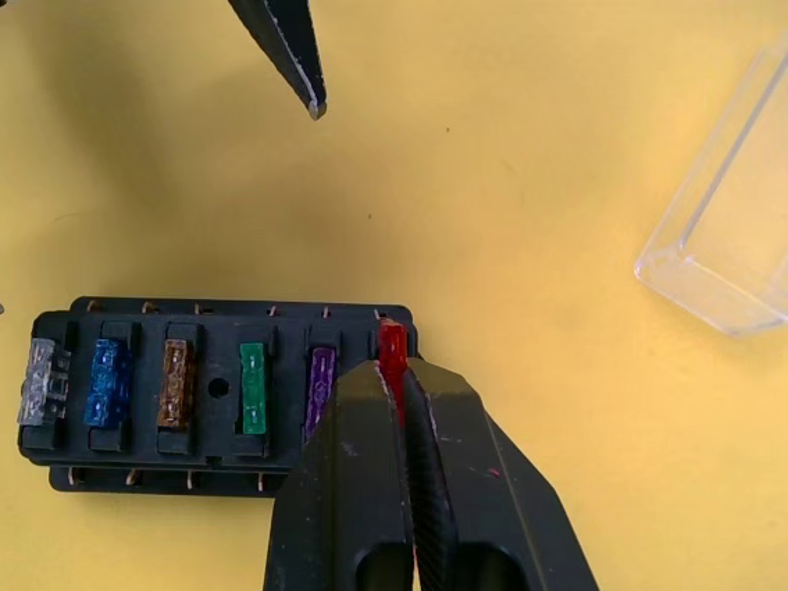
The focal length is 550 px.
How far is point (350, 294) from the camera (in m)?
0.159
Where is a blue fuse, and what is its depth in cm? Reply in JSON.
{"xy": [109, 384], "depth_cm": 12.5}
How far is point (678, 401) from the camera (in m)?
0.153
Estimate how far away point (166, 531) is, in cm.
14.5
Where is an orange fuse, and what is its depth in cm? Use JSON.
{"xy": [178, 384], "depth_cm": 12.5}
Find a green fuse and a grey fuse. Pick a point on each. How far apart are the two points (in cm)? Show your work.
Green fuse: pixel (256, 390), depth ≈ 12.5 cm
Grey fuse: pixel (42, 384), depth ≈ 12.4 cm
Gap across the image ≈ 4.8 cm
Depth gap = 12.5 - 12.4 = 0.1 cm
Distance = sqrt(gap across the image^2 + depth gap^2) = sqrt(4.8^2 + 0.1^2) = 4.8 cm
